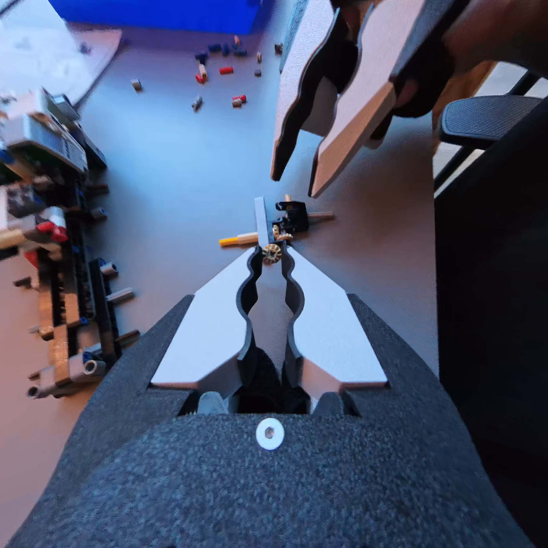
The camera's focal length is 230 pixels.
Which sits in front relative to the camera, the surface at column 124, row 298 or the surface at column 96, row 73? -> It looks like the surface at column 124, row 298 is nearer.
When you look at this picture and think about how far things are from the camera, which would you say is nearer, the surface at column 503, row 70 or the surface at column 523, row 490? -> It's the surface at column 523, row 490.
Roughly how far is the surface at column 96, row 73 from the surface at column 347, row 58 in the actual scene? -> I get 29.6 cm.
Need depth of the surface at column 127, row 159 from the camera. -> Close to 22.1 cm.
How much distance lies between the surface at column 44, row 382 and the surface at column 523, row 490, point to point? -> I get 26.2 cm.
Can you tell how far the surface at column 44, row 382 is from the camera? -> It's about 13.0 cm away.
